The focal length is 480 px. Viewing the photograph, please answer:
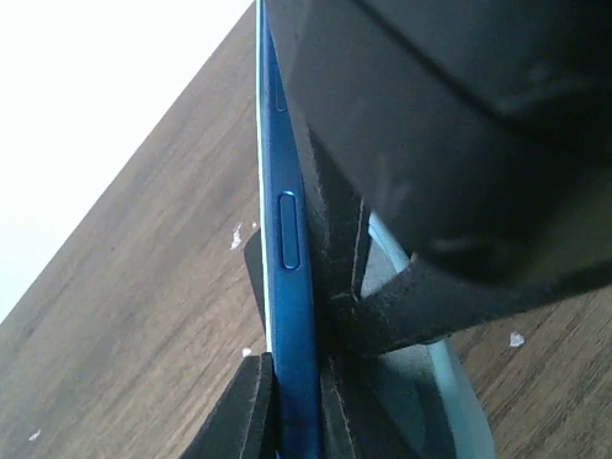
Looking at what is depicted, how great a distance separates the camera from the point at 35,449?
0.369m

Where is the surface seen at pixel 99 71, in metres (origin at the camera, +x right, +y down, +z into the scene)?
(-0.223, -0.170, 0.506)

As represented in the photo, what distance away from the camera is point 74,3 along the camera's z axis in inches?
18.45

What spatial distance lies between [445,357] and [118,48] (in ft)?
1.732

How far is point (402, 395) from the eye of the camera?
8.7cm

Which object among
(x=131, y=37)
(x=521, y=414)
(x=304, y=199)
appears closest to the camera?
(x=304, y=199)

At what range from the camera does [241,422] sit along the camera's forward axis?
66 millimetres

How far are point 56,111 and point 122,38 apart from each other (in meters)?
0.106

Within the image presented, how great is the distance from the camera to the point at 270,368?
0.086m

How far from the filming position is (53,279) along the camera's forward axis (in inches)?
20.76

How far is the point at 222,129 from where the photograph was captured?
429 millimetres

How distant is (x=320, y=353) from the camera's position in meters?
0.090

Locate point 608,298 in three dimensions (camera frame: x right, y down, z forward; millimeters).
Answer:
(103, 23, 167)

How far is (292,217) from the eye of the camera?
9.8cm

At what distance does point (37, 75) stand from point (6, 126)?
6.2 cm

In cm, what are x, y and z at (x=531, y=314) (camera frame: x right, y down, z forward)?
(8.3, 3.1, 18.1)

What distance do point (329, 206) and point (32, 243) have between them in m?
0.564

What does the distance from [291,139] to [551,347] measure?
0.127m

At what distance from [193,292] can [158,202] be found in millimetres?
145

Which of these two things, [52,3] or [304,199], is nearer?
[304,199]

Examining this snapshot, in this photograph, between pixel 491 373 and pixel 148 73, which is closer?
pixel 491 373

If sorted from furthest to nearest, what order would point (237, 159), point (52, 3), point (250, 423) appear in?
point (52, 3)
point (237, 159)
point (250, 423)
